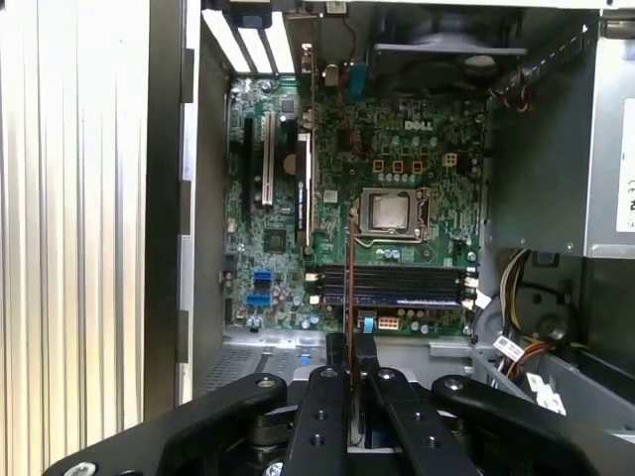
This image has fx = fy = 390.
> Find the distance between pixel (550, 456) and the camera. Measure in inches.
approximately 3.5 inches
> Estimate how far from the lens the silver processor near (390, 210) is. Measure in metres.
approximately 0.373 metres
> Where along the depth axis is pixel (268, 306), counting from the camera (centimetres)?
approximately 38.5 centimetres
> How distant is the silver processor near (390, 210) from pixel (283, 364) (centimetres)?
approximately 17.3 centimetres
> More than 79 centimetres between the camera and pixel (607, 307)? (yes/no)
no
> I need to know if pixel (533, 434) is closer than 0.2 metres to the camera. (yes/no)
yes
